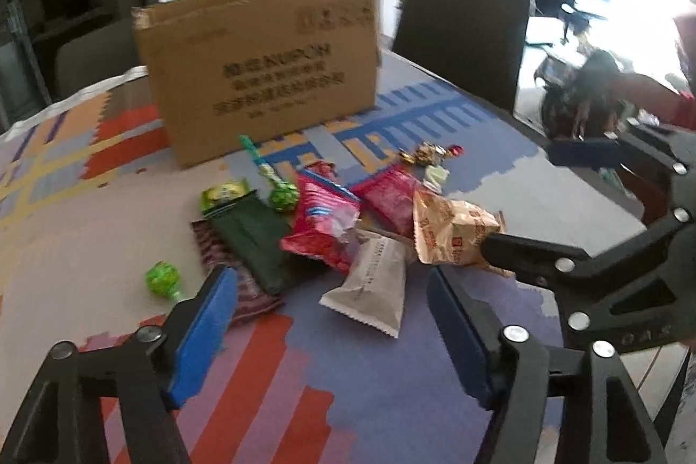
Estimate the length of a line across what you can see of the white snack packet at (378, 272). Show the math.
Physical size: about 5.5 cm
Edges: (357, 321), (394, 239)
Size in the image = sqrt((394 - 357)^2 + (321 - 239)^2) = 90 px
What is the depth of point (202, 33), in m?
0.236
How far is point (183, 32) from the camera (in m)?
0.227
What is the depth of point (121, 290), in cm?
20.6
